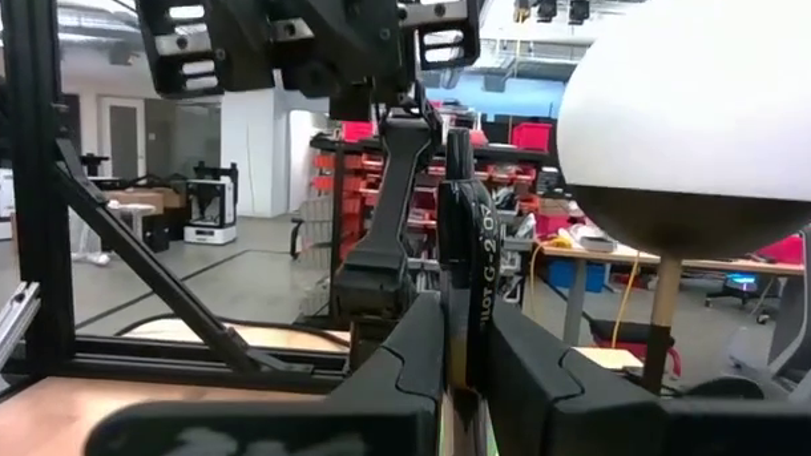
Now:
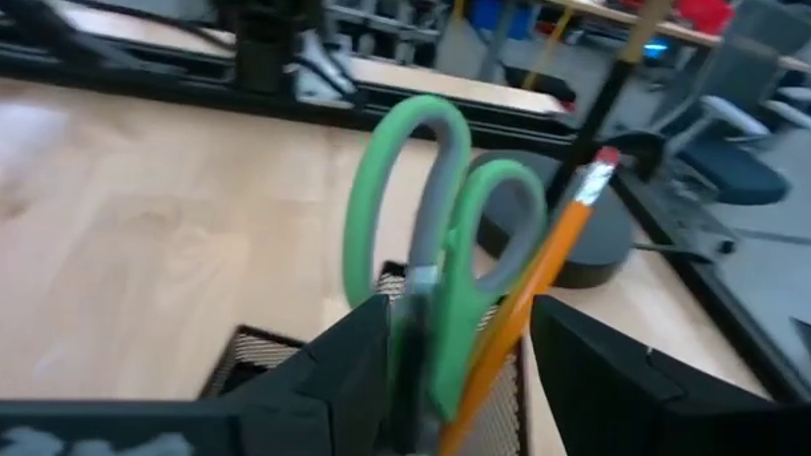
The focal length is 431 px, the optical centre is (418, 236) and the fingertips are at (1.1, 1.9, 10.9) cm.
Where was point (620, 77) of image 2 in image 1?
[660, 338]
